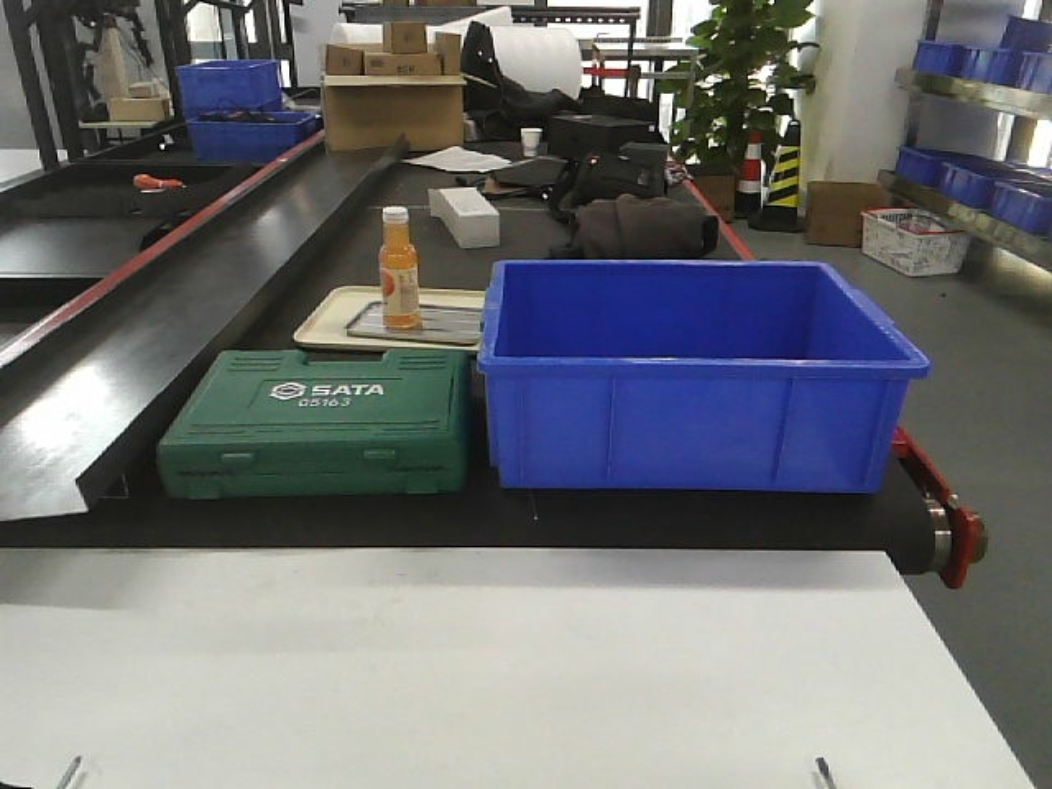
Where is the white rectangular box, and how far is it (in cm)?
(472, 222), 176.9 cm
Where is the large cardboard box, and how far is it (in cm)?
(360, 112), 268.4 cm
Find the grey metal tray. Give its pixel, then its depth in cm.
(439, 322), 138.7 cm
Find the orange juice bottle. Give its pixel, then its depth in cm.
(398, 270), 131.7 cm
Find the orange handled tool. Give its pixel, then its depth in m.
(148, 183), 2.752 m
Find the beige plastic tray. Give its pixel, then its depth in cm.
(329, 326), 138.0 cm
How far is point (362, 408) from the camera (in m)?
0.98
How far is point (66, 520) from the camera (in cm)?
91.5
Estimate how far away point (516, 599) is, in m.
0.84
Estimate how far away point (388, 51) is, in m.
2.73
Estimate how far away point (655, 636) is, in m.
0.80
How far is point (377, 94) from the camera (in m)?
2.66
